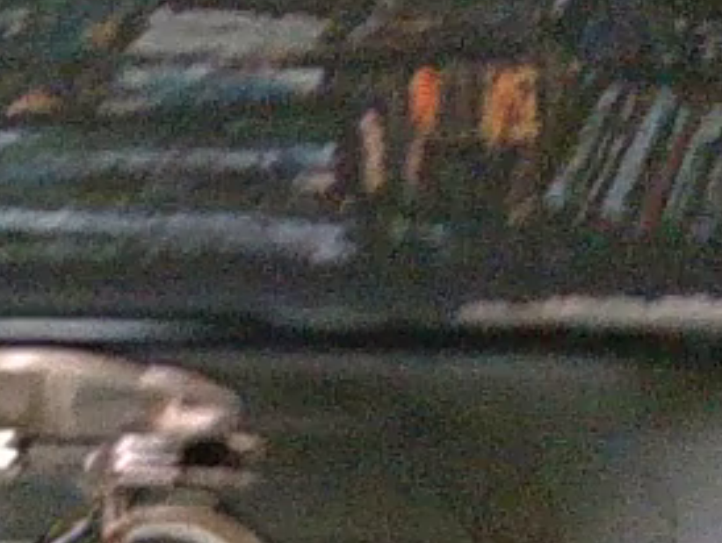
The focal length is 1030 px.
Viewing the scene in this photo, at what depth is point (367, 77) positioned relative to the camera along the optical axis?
61mm

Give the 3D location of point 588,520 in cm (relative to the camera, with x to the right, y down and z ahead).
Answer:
(2.3, 2.6, 10.6)

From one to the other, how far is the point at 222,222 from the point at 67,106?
0.012 meters

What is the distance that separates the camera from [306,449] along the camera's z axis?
0.076m

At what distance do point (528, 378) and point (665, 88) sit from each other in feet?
0.058

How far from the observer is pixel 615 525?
0.361ft

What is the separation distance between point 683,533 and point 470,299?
72 millimetres

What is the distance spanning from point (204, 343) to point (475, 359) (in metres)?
0.015

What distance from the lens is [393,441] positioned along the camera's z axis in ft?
0.245

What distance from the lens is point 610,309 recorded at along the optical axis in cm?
5.6

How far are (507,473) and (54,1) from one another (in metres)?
0.050

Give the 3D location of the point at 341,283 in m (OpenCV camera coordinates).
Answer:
(-0.001, 0.001, 0.056)

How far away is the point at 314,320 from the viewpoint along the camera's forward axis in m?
0.055

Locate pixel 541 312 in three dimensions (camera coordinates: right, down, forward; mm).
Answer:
(9, 2, 56)

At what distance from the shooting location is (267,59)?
0.201ft

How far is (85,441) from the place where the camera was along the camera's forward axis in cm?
6.4

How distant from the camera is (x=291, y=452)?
0.077 metres
